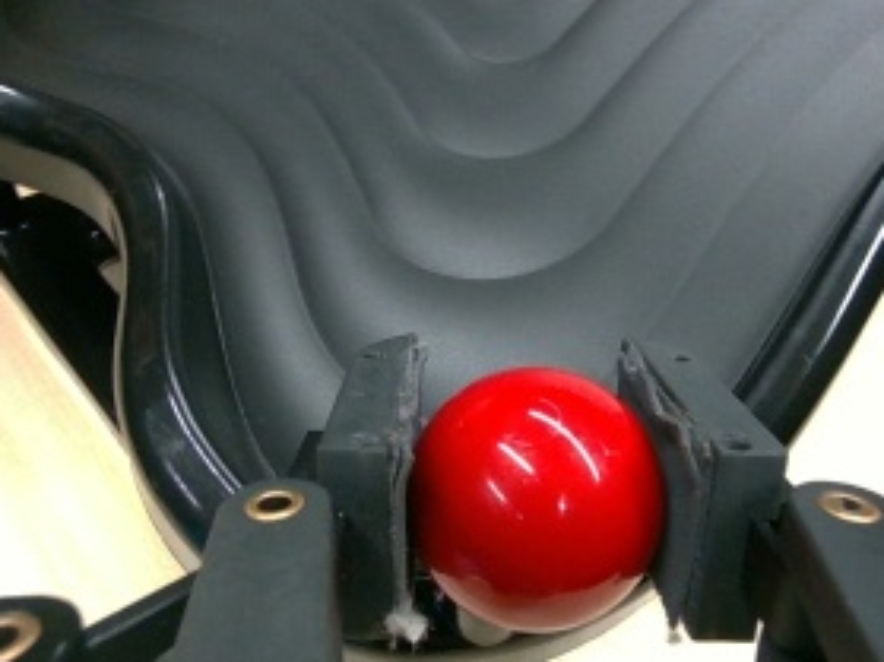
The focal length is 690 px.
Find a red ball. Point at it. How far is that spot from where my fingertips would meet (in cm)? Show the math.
Where the fingertips would meet: at (513, 394), depth ~ 11.2 cm
Red ball: at (537, 498), depth ~ 7.9 cm
Ahead = object depth - fingertip depth = 7.9 - 11.2 = -3.3 cm
Right of the fingertips ~ 0.0 cm
Down from the fingertips ~ 1.0 cm
Straight-line distance = sqrt(ahead**2 + right**2 + down**2) = sqrt((-3.3)**2 + 0.0**2 + 1.0**2) = 3.4 cm
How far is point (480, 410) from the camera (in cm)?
8.6
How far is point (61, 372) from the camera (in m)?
0.245
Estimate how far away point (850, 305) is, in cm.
12.2
